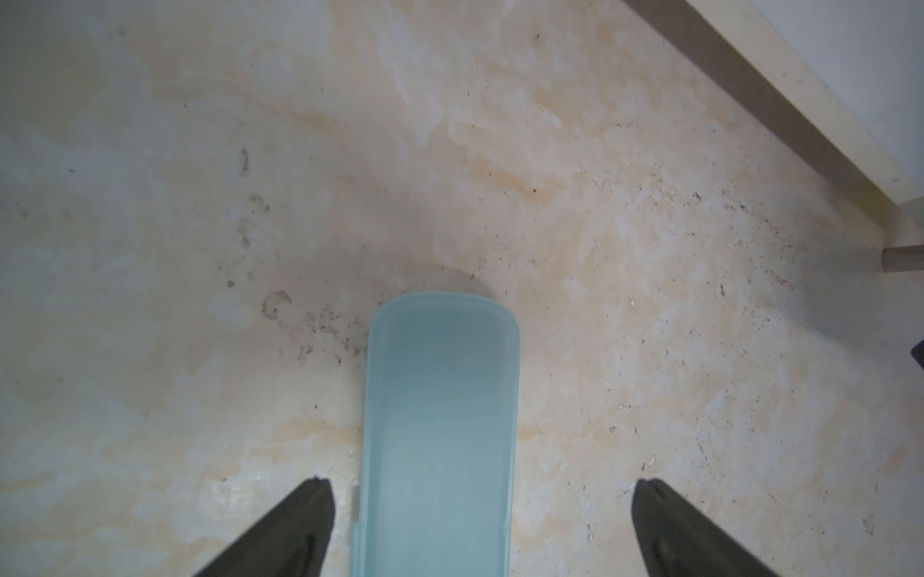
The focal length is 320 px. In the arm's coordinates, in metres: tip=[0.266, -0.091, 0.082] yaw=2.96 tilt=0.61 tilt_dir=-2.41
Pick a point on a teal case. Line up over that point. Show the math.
Teal case: pixel (431, 527)
Where the gripper would land: (418, 415)
Gap right in the picture ~ 0.006 m
Gap up in the picture ~ -0.054 m
Picture right, in the arm's axes = (cos(yaw), sin(yaw)) = (cos(2.96), sin(2.96)) = (-0.984, 0.181)
Picture up, in the arm's axes = (-sin(yaw), cos(yaw)) = (-0.181, -0.984)
Move = gap right * picture right + gap up * picture up = 0.006 * (-0.984, 0.181) + (-0.054) * (-0.181, -0.984) = (0.004, 0.054) m
Target = tip + move = (0.266, -0.091) + (0.004, 0.054) = (0.270, -0.037) m
Length of the move = sqrt(0.004**2 + 0.054**2) = 0.054 m
Lined up to begin with (within 0.02 m)? 0.054 >= 0.02, so no
